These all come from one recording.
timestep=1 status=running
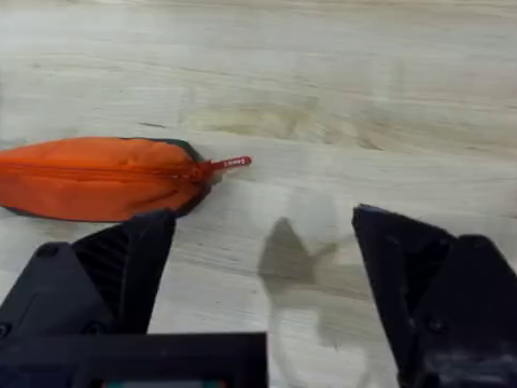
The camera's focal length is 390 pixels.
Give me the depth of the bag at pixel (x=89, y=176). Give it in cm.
32.7 cm
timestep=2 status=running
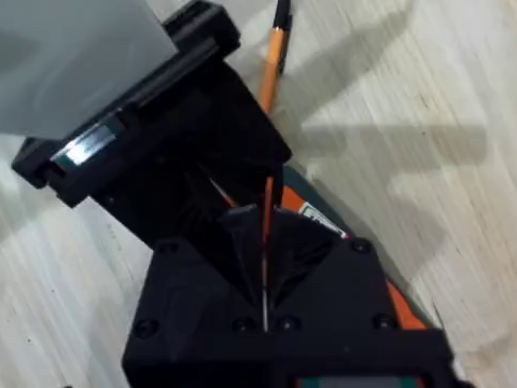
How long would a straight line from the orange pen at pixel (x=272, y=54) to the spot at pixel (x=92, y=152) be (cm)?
19.6 cm
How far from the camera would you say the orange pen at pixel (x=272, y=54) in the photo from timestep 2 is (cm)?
30.7 cm
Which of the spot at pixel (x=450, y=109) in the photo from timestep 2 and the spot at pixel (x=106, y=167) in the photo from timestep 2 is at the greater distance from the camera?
the spot at pixel (x=450, y=109) in the photo from timestep 2
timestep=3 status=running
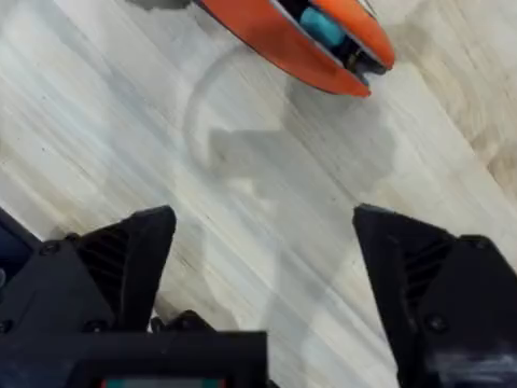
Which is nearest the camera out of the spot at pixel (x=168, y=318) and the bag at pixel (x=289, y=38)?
the bag at pixel (x=289, y=38)
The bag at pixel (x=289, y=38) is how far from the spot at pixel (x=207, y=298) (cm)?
33.0 cm
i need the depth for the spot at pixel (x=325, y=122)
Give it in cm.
41.6 cm
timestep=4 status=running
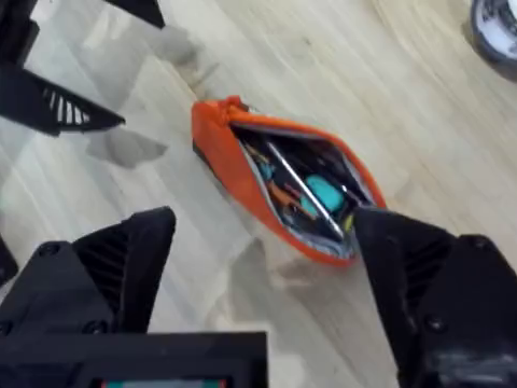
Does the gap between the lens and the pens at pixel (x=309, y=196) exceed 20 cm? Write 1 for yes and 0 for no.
1
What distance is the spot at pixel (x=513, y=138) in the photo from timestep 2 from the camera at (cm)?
29.9 cm
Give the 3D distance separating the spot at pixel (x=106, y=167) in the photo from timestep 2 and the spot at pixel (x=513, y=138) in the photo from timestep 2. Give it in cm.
29.4 cm
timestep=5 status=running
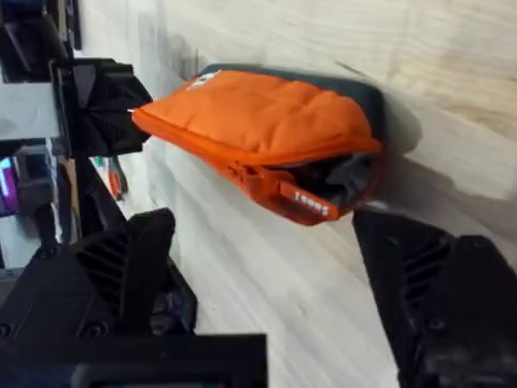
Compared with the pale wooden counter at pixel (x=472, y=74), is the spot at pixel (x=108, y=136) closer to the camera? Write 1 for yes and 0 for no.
0
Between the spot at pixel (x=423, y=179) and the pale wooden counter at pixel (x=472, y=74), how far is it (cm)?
6.2 cm
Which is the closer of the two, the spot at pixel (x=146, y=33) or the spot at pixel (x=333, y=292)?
the spot at pixel (x=333, y=292)
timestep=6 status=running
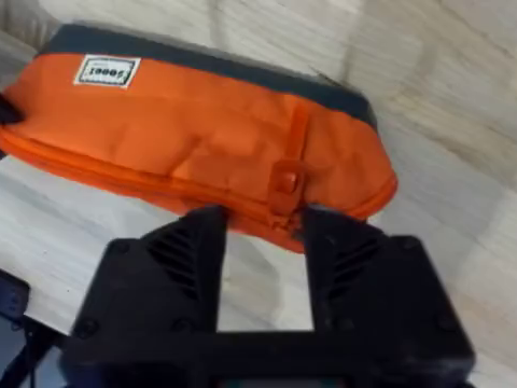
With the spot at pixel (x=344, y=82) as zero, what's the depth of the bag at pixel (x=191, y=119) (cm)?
-3.5 cm
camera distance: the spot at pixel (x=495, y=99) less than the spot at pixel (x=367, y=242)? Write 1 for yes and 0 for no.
0
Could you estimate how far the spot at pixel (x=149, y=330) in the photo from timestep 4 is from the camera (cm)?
44.3 cm
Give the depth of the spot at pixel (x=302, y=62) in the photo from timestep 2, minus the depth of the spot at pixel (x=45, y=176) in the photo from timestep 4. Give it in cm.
-16.5 cm
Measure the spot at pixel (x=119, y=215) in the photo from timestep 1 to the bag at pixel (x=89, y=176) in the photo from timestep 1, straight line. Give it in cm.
5.9 cm
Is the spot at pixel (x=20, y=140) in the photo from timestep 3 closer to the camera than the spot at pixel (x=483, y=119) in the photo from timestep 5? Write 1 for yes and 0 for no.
0
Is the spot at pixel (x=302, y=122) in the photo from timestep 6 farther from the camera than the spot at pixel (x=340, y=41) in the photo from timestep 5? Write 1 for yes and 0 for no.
0
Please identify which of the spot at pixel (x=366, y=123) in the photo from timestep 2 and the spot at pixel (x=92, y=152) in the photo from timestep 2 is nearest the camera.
the spot at pixel (x=92, y=152) in the photo from timestep 2
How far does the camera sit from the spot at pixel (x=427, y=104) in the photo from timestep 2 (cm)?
30.4 cm
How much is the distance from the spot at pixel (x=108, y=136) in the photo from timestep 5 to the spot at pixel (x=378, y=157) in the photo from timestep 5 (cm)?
26.5 cm
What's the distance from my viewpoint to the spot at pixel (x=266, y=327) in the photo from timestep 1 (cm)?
36.6 cm
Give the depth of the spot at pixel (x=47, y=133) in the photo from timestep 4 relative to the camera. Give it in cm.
32.5 cm
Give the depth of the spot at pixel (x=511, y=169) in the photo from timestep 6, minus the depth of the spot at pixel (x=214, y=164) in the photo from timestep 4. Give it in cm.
-17.4 cm
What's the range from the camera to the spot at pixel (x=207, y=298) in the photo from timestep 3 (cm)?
50.2 cm
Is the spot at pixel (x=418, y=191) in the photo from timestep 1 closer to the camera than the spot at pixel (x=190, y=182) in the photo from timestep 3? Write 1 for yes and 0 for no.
1
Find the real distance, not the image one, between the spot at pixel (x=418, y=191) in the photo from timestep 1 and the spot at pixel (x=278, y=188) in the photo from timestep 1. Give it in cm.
12.7 cm
